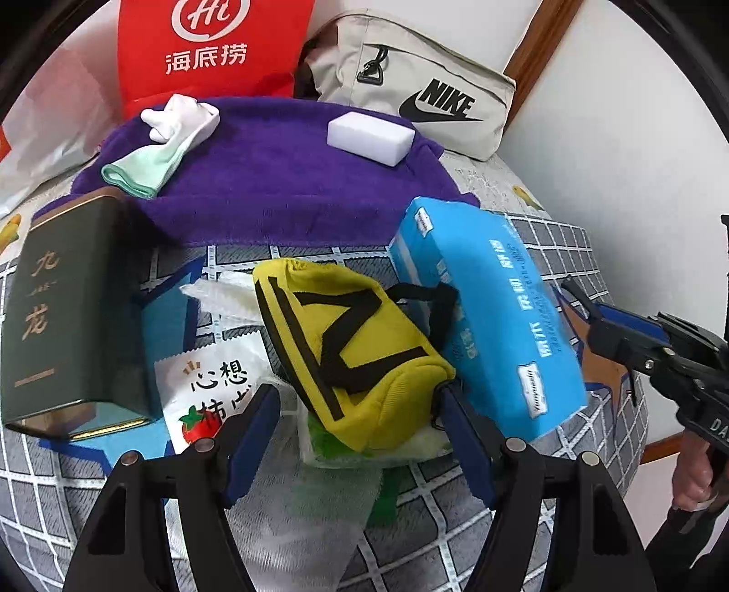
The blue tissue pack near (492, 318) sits 130 mm from the camera.
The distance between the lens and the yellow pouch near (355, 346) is 122 mm.
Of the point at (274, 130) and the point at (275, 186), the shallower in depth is the point at (275, 186).
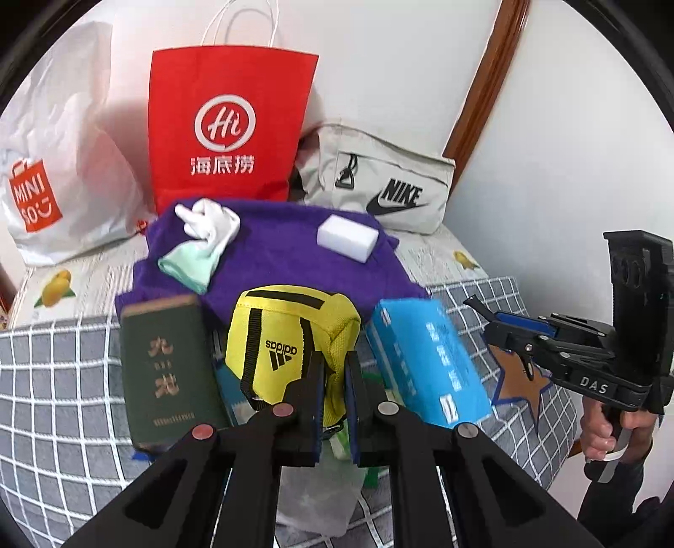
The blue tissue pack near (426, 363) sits 230 mm from the camera.
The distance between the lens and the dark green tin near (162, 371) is 153 mm.
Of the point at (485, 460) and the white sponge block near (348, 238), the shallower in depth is the point at (485, 460).
